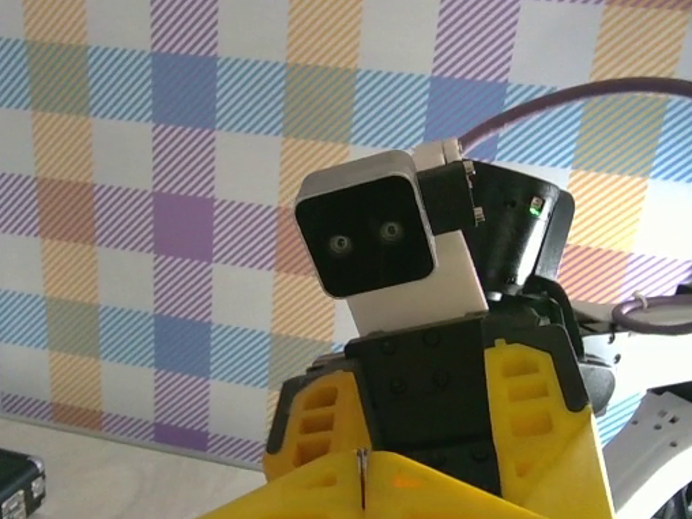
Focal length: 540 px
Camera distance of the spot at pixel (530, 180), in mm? ~244 millimetres
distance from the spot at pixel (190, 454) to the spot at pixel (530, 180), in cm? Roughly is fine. ~67 centimetres
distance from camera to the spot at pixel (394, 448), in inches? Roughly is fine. ~8 inches
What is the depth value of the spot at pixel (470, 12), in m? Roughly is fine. ~0.61 metres
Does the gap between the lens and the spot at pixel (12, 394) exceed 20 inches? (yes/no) Yes
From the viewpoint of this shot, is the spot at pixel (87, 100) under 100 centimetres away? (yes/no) Yes
